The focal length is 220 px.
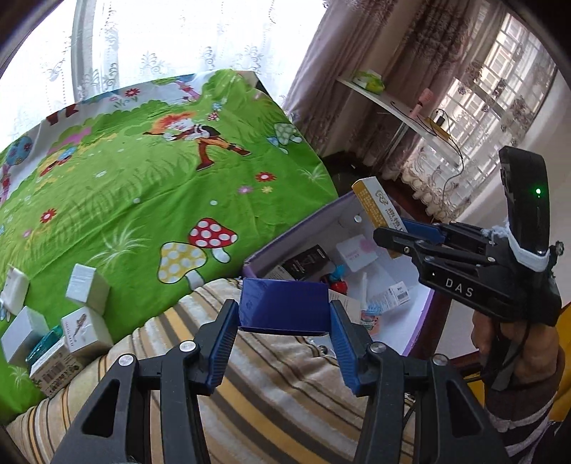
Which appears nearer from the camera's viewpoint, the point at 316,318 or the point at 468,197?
the point at 316,318

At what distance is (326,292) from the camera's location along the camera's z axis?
117 mm

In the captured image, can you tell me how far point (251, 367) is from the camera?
135 mm

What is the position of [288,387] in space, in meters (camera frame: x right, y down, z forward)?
(0.004, 0.095, 0.127)

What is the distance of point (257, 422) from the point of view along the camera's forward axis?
4.01 inches

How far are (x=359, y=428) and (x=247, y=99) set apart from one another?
0.564 meters

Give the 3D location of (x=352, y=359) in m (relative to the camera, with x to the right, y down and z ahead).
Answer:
(0.026, 0.042, 0.071)

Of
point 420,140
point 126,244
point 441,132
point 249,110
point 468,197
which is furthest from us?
point 420,140

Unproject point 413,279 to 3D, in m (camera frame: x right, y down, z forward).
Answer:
(0.288, 0.072, 0.417)

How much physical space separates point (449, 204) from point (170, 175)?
175.5 centimetres

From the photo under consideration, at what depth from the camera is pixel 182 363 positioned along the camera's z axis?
0.064 m

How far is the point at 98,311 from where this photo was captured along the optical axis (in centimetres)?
16.9

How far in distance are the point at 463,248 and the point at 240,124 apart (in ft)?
1.496

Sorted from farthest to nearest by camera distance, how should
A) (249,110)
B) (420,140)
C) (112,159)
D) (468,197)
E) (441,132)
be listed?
1. (420,140)
2. (468,197)
3. (441,132)
4. (249,110)
5. (112,159)

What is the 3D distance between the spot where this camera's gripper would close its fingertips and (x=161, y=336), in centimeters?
10.8

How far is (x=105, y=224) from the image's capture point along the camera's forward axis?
23.6 centimetres

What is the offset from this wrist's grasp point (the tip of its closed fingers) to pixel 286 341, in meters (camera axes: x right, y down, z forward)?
(0.004, 0.042, 0.037)

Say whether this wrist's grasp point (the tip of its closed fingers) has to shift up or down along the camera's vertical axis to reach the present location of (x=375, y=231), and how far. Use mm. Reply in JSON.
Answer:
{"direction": "up", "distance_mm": 49}

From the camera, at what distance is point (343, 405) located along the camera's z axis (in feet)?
0.386

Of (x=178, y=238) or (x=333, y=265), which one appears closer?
(x=178, y=238)

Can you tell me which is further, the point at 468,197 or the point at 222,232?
the point at 468,197

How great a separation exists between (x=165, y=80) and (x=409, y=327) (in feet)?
2.864

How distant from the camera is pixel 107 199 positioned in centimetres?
25.7

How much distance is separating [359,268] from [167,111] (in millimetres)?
593

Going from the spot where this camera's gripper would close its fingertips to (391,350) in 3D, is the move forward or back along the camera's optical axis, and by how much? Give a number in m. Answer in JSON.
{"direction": "back", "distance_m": 0.060}

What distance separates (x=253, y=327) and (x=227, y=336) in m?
0.016

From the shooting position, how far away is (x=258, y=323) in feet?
0.344
